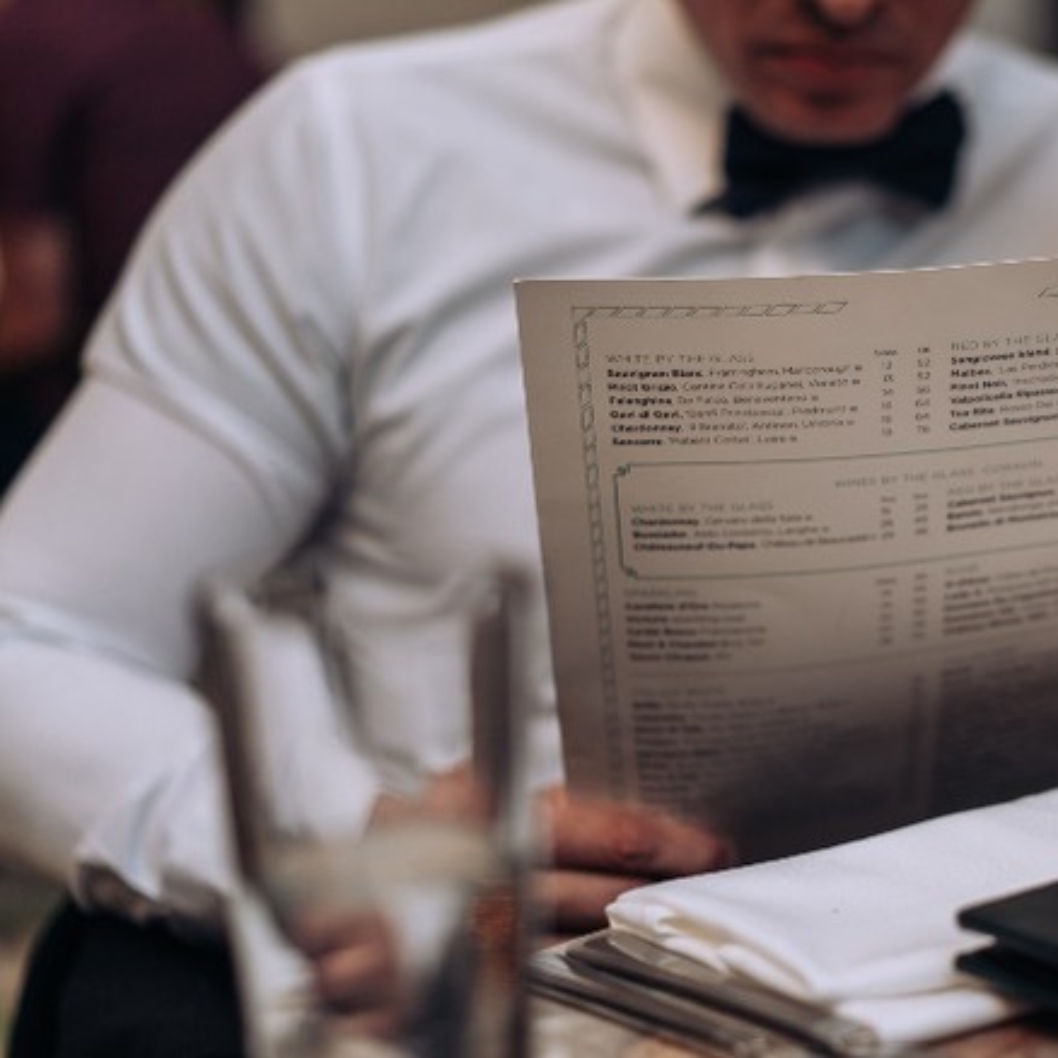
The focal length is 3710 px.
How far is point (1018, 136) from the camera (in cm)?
174.4
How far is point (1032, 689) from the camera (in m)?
1.30
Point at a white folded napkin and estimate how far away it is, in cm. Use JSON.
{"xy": [919, 890], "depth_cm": 106.5}
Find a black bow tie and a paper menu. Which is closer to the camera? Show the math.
Black bow tie: pixel (875, 160), depth ≈ 164.8 cm
Paper menu: pixel (880, 530), depth ≈ 119.7 cm
Comparison: 119.7 < 164.8
Closer: paper menu
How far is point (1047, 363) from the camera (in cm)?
119.2
